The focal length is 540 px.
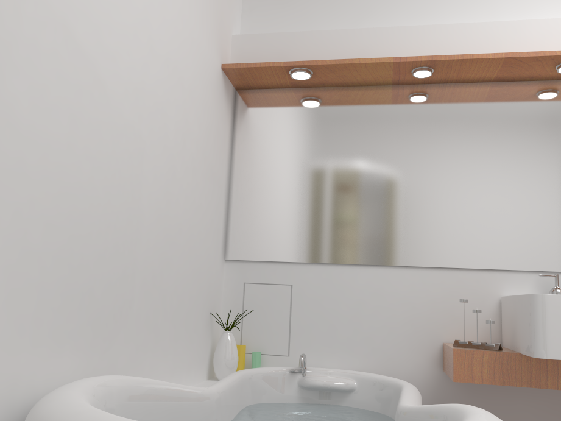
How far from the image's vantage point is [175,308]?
204 cm

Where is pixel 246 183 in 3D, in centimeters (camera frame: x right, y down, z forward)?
(-17, -14, 271)

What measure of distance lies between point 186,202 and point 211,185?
1.08ft

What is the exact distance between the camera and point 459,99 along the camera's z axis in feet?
8.47

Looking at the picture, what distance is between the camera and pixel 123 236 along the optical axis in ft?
5.33

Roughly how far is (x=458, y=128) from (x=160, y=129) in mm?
1436

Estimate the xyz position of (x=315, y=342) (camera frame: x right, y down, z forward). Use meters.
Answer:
(0.16, 0.62, 2.52)

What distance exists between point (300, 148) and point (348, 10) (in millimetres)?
764

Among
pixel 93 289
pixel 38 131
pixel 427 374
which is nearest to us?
pixel 38 131

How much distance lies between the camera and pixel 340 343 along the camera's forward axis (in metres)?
2.50

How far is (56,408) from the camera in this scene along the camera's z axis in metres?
0.94

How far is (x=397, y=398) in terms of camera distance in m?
2.06

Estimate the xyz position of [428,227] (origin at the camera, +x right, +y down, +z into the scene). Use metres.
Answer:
(0.68, 0.08, 2.51)

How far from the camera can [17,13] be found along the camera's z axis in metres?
1.14

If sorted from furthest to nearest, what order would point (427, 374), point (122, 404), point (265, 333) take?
point (265, 333), point (427, 374), point (122, 404)

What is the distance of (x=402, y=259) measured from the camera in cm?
250

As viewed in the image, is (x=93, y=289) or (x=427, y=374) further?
(x=427, y=374)

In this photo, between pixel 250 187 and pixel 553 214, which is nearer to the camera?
pixel 553 214

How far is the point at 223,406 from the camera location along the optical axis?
177 cm

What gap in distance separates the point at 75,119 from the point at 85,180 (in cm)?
16

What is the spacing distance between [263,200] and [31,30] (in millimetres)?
1600

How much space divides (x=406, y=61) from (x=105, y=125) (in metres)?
1.44
